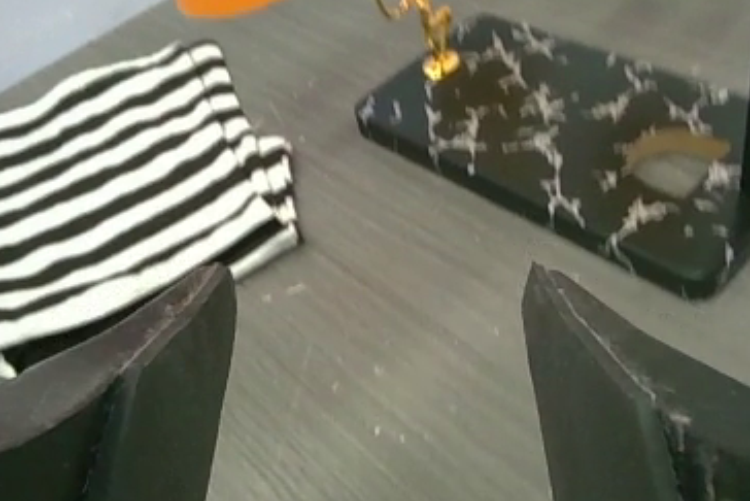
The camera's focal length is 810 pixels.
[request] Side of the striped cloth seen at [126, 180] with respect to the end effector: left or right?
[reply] left
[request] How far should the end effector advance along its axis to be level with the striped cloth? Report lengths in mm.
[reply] 276 millimeters
